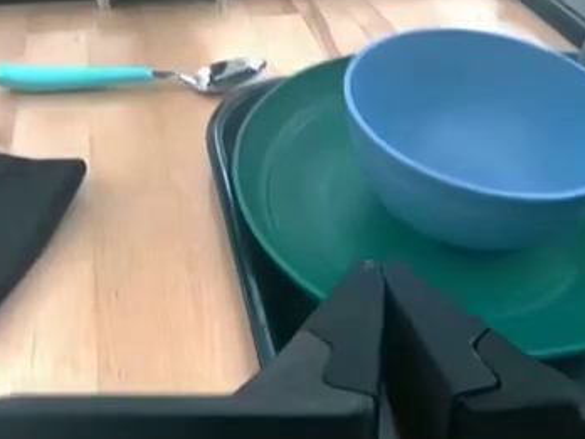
The forward distance from the fingertips along the tool axis to the plate at pixel (298, 185) is 212mm.
The forward distance from the fingertips along the tool axis to the bowl at pixel (493, 133) is 238mm.
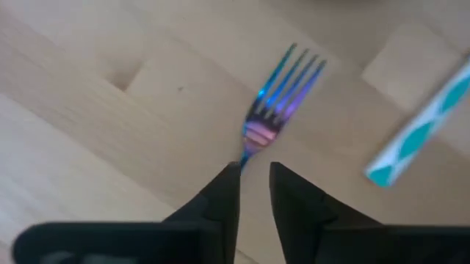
The forward distance from the fingertips along the tool axis to the fork is 40mm.
The forward distance from the fingertips along the tool axis to the straw is 33mm.
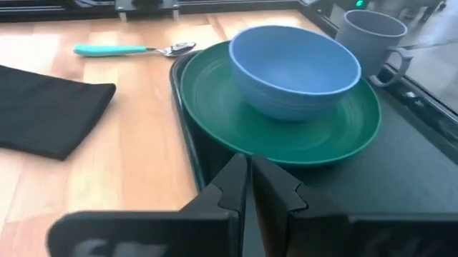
The forward distance from the fingertips along the tool axis to the green plate at pixel (287, 132) is 173mm.
